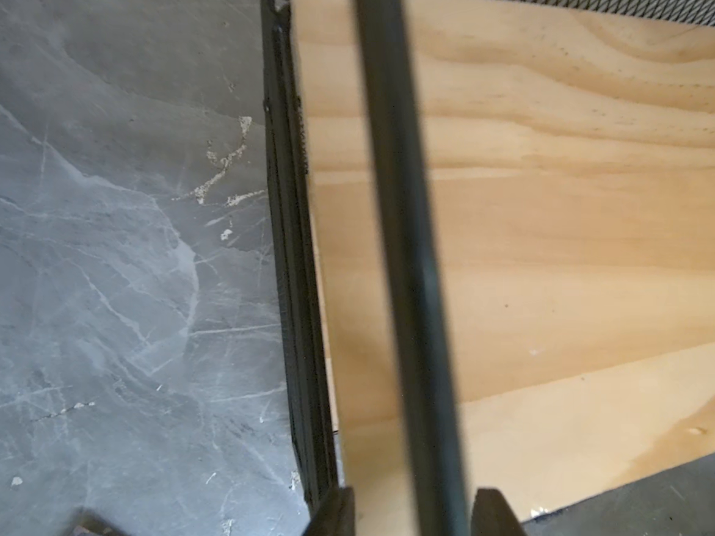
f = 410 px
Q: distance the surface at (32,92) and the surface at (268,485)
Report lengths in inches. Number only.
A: 9.9
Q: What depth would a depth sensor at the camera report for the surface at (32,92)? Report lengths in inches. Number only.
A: 10.1
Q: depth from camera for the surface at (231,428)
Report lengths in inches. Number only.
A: 10.1
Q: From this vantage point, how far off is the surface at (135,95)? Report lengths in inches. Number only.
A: 10.5
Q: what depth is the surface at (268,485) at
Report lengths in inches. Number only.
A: 10.1
